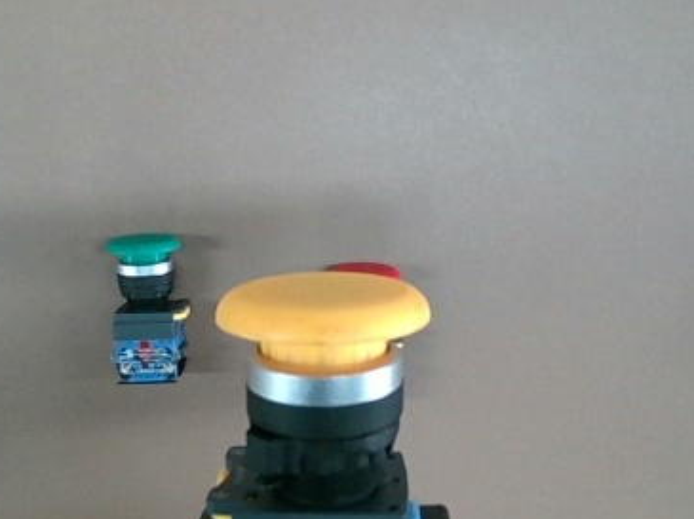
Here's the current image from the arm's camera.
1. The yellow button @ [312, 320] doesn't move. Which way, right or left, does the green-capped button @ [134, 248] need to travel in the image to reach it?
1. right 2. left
1. right
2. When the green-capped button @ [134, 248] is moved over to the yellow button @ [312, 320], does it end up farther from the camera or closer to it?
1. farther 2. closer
2. closer
